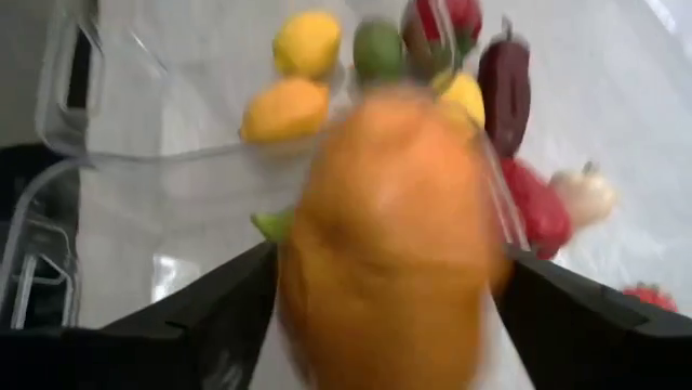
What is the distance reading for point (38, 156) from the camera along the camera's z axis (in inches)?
11.16

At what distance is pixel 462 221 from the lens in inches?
3.45

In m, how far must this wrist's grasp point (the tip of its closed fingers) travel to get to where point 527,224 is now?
0.154

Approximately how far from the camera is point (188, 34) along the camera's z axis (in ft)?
1.019

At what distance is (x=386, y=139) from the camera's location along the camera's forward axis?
90 mm

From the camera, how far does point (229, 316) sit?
7.3 centimetres

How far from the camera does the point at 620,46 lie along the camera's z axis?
31.1cm

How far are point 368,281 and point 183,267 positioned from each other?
0.213 meters

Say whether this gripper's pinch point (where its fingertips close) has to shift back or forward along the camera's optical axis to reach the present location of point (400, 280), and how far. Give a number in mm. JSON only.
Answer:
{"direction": "back", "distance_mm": 28}

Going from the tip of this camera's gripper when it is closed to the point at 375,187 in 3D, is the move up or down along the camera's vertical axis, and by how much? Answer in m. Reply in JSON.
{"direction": "up", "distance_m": 0.021}

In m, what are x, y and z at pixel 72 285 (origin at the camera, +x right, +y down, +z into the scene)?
(-0.198, 0.062, 0.251)

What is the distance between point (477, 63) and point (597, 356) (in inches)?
11.64

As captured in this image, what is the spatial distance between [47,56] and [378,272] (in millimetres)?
377

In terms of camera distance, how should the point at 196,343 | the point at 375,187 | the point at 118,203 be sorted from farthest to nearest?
the point at 118,203 > the point at 375,187 > the point at 196,343

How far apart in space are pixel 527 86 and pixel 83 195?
1.146 feet

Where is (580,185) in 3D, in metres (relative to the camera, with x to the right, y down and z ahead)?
(0.159, -0.009, 0.240)

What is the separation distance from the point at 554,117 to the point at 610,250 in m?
0.112

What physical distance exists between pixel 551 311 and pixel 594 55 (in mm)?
325

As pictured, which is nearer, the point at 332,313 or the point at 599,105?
the point at 332,313

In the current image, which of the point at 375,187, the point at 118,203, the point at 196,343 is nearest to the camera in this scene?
the point at 196,343

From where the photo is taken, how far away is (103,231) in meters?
0.259

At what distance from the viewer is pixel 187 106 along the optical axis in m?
0.288

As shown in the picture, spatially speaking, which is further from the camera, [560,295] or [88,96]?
[88,96]

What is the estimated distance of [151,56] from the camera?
304mm

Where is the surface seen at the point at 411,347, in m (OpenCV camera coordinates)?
(0.015, 0.035, 0.083)

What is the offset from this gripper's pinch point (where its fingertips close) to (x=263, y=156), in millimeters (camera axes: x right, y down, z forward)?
(-78, -52, 174)
